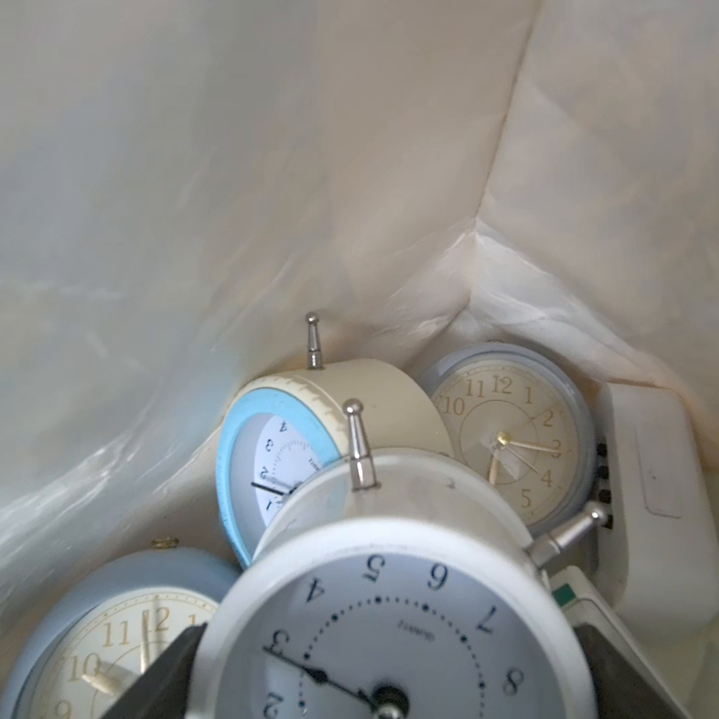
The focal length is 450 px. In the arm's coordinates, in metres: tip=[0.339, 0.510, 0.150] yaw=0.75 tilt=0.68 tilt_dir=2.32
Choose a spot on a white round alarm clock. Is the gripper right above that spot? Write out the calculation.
White round alarm clock: at (386, 670)
Where the gripper would land: (393, 653)
Error right in the picture ≈ -0.001 m
Error up in the picture ≈ 0.001 m
Picture right, in the arm's axes = (cos(yaw), sin(yaw)) = (cos(0.75), sin(0.75)) = (0.732, 0.682)
Picture up, in the arm's axes = (-sin(yaw), cos(yaw)) = (-0.682, 0.732)
Move = error right * picture right + error up * picture up = -0.001 * (0.732, 0.682) + 0.001 * (-0.682, 0.732) = (-0.001, 0.000) m
Target = tip + move = (0.339, 0.510) + (-0.001, 0.000) = (0.338, 0.510) m
Length of the move = sqrt((-0.001)^2 + 0.000^2) = 0.001 m
Lined up (within 0.02 m)? 0.001 < 0.02, so yes
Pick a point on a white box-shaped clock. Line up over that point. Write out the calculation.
White box-shaped clock: at (658, 504)
Where the gripper would land: (393, 653)
Error right in the picture ≈ 0.098 m
Error up in the picture ≈ 0.029 m
Picture right, in the arm's axes = (cos(yaw), sin(yaw)) = (cos(0.75), sin(0.75)) = (0.732, 0.682)
Picture up, in the arm's axes = (-sin(yaw), cos(yaw)) = (-0.682, 0.732)
Move = error right * picture right + error up * picture up = 0.098 * (0.732, 0.682) + 0.029 * (-0.682, 0.732) = (0.052, 0.088) m
Target = tip + move = (0.339, 0.510) + (0.052, 0.088) = (0.391, 0.598) m
Length of the move = sqrt(0.052^2 + 0.088^2) = 0.102 m
Lined up before moving (within 0.02 m)? 0.102 >= 0.02, so no
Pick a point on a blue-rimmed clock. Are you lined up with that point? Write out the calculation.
Blue-rimmed clock: at (261, 460)
Where the gripper would land: (393, 653)
Error right in the picture ≈ -0.048 m
Error up in the picture ≈ 0.043 m
Picture right, in the arm's axes = (cos(yaw), sin(yaw)) = (cos(0.75), sin(0.75)) = (0.732, 0.682)
Picture up, in the arm's axes = (-sin(yaw), cos(yaw)) = (-0.682, 0.732)
Move = error right * picture right + error up * picture up = -0.048 * (0.732, 0.682) + 0.043 * (-0.682, 0.732) = (-0.064, -0.001) m
Target = tip + move = (0.339, 0.510) + (-0.064, -0.001) = (0.275, 0.509) m
Length of the move = sqrt((-0.064)^2 + (-0.001)^2) = 0.064 m
Lined up (within 0.02 m)? 0.064 >= 0.02, so no
